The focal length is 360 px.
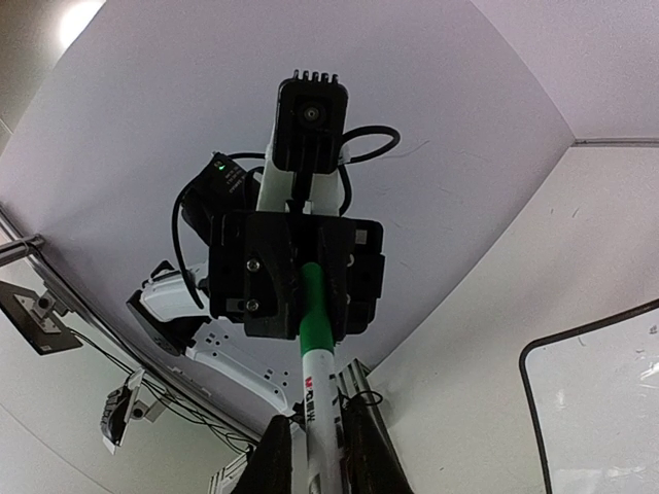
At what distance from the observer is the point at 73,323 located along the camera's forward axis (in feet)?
2.300

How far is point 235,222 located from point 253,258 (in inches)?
1.51

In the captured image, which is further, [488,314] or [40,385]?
[40,385]

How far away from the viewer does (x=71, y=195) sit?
61.4 centimetres

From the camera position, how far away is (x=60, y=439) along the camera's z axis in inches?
44.37

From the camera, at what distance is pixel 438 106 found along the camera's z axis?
2.135 ft

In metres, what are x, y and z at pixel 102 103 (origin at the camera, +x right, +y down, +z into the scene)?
(-0.442, -0.291, 0.581)

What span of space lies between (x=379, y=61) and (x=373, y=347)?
0.594 metres

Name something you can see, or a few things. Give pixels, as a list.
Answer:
- green cap (311, 305)

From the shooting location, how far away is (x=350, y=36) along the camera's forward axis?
60.7 centimetres

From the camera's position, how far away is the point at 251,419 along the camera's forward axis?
772 millimetres

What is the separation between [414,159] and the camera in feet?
2.193

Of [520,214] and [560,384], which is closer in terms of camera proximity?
[560,384]

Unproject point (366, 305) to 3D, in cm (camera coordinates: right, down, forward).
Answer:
(2.8, 3.6, 21.6)

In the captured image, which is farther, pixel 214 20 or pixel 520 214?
pixel 520 214

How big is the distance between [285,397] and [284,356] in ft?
0.658

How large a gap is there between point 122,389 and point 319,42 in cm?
87.0

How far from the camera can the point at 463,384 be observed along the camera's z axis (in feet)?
1.639
